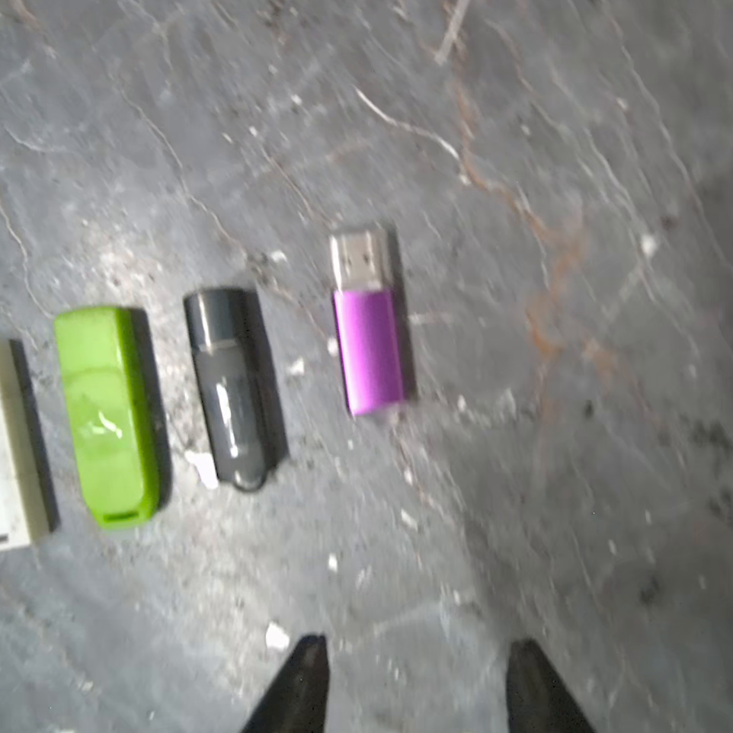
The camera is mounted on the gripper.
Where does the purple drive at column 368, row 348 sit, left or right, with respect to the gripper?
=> Left, I think.
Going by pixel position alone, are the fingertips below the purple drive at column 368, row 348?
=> Yes.
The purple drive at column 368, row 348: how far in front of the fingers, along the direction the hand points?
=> Around 7.1 centimeters forward.
